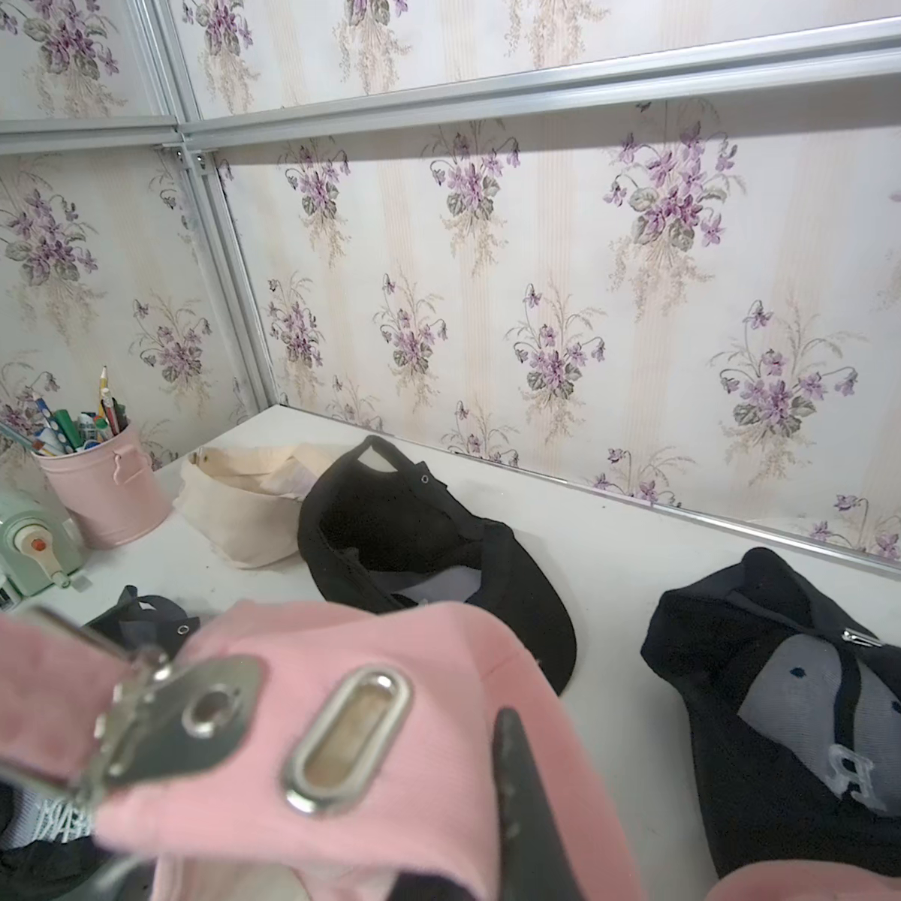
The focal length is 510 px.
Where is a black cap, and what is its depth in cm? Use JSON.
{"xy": [395, 546], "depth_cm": 48.4}
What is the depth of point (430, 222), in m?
0.609
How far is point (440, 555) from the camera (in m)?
0.491
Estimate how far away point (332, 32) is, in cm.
56.0
